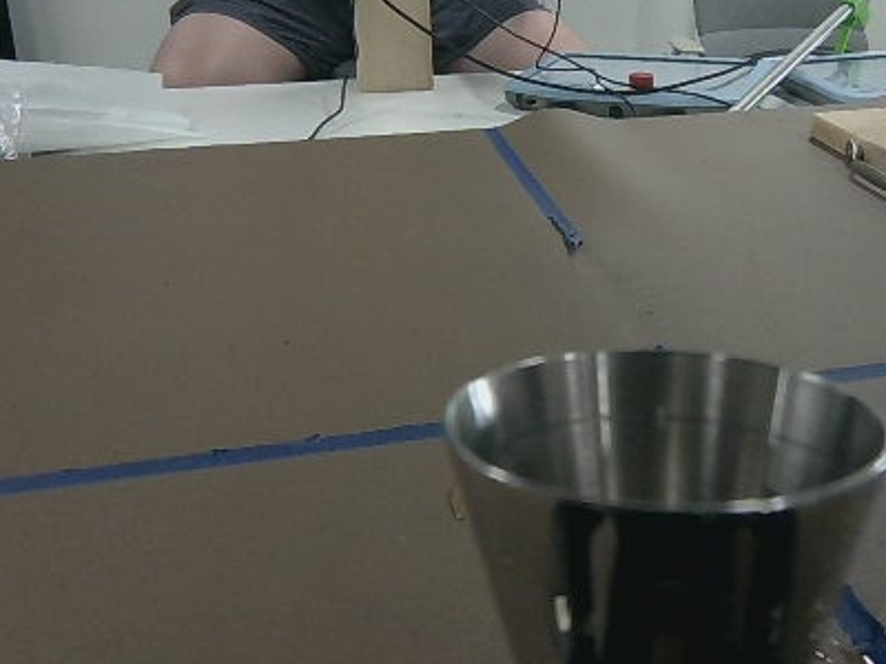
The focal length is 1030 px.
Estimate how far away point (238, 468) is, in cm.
34.1
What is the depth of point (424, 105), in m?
1.254
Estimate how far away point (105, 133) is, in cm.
105.4
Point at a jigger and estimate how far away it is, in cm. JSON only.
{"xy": [701, 614], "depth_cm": 15.8}
